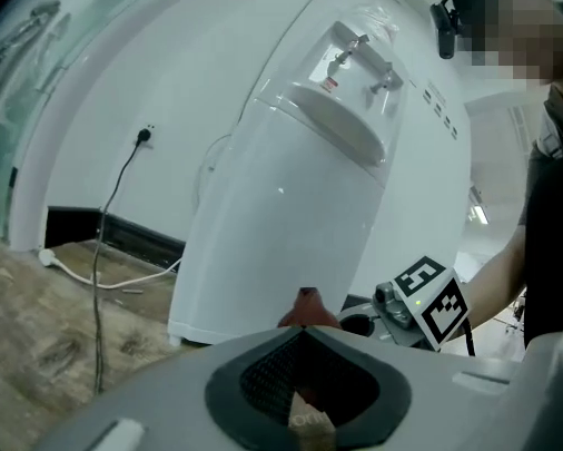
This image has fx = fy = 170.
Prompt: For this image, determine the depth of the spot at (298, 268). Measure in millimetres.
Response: ~262 millimetres.

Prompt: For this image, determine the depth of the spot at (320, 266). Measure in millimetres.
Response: ~275 millimetres.

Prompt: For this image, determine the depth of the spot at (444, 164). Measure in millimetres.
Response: ~781 millimetres.

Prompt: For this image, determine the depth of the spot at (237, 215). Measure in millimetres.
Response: ~227 millimetres.

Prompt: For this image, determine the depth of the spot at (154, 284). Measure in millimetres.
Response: ~362 millimetres.

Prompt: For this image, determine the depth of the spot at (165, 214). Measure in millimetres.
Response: ~476 millimetres.

